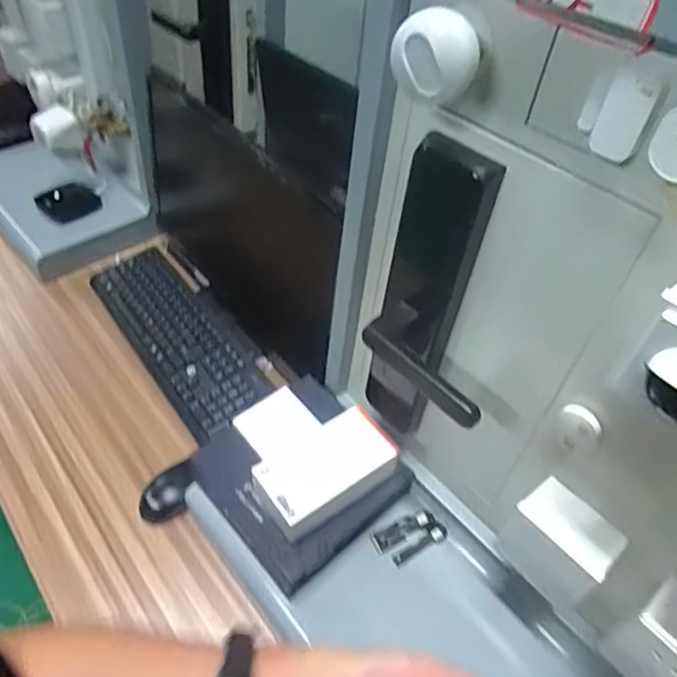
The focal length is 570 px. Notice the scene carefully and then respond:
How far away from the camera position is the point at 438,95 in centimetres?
40.3

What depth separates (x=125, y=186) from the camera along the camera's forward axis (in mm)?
1188

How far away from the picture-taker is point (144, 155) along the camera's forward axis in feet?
3.862

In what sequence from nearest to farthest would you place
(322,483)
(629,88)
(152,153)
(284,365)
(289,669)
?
(629,88) → (289,669) → (322,483) → (284,365) → (152,153)

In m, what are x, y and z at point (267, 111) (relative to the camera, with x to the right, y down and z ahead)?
(-0.150, -0.478, 1.169)

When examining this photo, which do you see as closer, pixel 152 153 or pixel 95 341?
pixel 95 341

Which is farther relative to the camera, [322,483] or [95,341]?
[95,341]

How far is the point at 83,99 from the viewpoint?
3.615 ft

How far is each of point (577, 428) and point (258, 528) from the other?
14.46 inches

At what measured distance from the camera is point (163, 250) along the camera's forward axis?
1.159m

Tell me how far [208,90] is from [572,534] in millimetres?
1137

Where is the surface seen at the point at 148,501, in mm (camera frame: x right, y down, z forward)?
(-257, 220, 767)

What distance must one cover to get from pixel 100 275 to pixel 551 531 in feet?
2.917

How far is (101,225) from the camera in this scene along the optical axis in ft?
3.798

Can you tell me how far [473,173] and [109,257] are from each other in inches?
34.81

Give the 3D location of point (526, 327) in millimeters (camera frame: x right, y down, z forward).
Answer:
(223, -13, 681)

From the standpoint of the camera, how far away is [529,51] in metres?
0.392

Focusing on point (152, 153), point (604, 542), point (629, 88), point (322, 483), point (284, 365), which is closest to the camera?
point (629, 88)

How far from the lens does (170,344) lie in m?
0.962

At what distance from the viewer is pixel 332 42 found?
4.052ft

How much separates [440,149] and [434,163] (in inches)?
0.74

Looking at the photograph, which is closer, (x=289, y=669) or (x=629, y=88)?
(x=629, y=88)

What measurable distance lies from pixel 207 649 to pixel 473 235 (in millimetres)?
388
